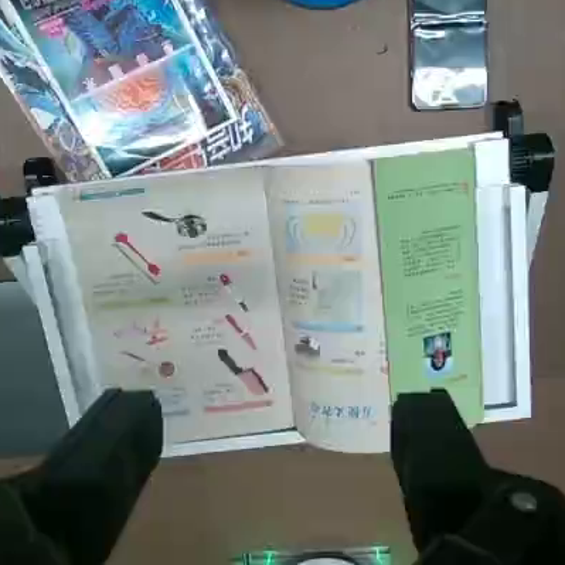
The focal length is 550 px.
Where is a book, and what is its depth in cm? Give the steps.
Position in the image: (285, 295)
Endpoints: (85, 319), (478, 296)
Size in the image = √((478 − 85)² + (319 − 296)²) = 394 px
Real size ≈ 33.3 cm
Distance = focal length × real size / size in the image = 550 × 33.3 / 394 = 46.5 cm
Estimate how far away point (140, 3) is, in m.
0.514
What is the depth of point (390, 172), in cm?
41.3
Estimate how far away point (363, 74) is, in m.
0.547
